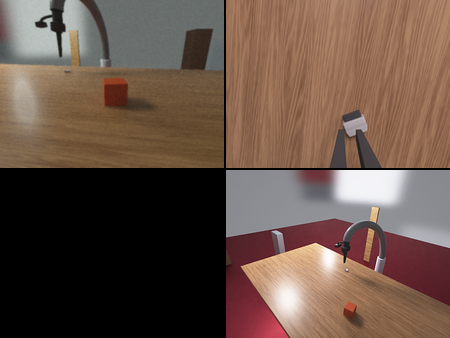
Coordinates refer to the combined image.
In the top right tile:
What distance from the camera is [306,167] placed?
248 millimetres

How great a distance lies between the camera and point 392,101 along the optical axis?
0.754 ft

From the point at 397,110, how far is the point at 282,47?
0.551 ft

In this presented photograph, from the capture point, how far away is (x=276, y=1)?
0.682 feet

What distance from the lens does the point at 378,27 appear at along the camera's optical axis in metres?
0.213

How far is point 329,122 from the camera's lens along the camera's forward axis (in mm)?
236

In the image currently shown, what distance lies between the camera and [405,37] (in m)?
0.215

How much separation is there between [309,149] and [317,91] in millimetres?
82

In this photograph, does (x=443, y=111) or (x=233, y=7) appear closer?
(x=233, y=7)

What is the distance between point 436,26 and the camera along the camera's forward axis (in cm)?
21.2

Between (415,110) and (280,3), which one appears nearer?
(280,3)

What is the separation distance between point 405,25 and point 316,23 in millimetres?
108

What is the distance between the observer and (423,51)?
21.8 centimetres

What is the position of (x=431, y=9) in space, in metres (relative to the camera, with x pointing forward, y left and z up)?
(0.209, -0.111, 0.088)

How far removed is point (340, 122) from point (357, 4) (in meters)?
0.149

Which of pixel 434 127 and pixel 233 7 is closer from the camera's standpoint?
pixel 233 7

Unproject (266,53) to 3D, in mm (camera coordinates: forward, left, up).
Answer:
(219, 90, 38)
